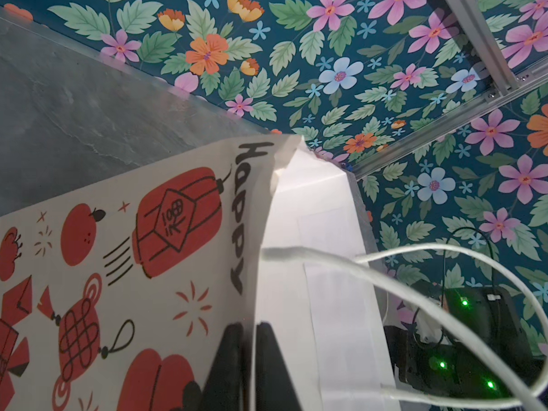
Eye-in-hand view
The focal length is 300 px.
**Question:** left or right of the gripper, the bag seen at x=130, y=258? Reply in plain English.
**Answer:** For the bag, it's left.

**Question:** find the forward offset of the bag from the fingertips along the tool axis
Reply in plain English.
**Answer:** Around 0.054 m to go.

